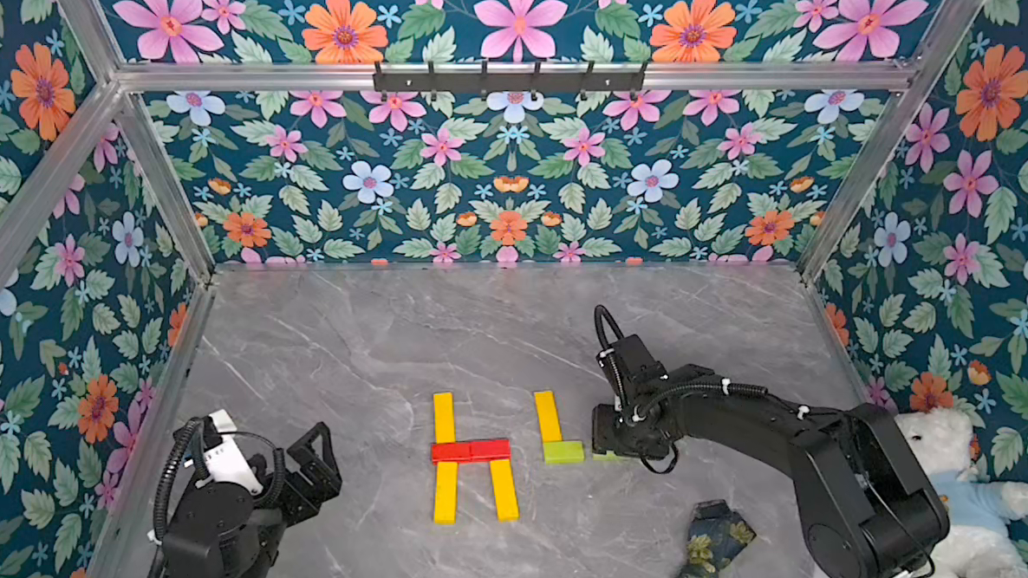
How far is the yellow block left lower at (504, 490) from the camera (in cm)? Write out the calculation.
True span ~ 9.2 cm
Opposite edges: (497, 459), (511, 522)
Span in the image = sqrt((511 - 497)**2 + (522 - 459)**2) = 65 px
Focal length ~ 630 px
Distance = focal length * true span / span in the image = 630 * 9.2 / 65 = 89.2 cm
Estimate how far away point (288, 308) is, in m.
1.174
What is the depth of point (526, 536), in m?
0.898
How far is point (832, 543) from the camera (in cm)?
50.4
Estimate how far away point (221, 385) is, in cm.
106.7
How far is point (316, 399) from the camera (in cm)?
104.0
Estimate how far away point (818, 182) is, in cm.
112.0
